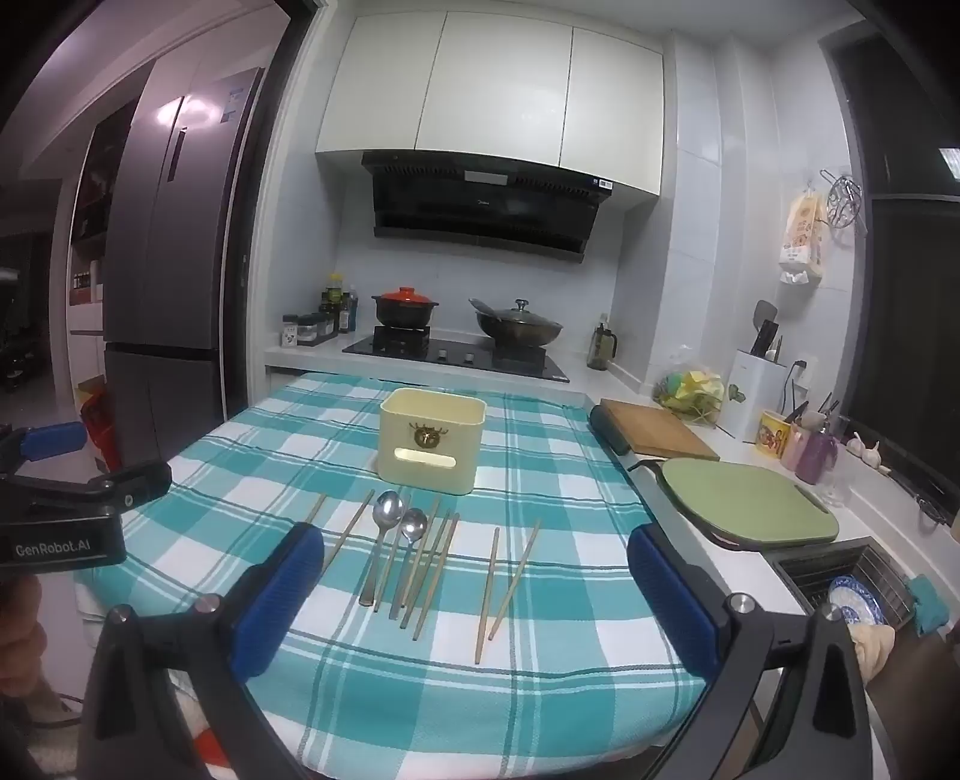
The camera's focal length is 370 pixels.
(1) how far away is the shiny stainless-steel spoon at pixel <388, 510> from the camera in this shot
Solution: 481 mm
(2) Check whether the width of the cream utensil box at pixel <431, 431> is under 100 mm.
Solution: No
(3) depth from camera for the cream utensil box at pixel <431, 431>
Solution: 537 mm
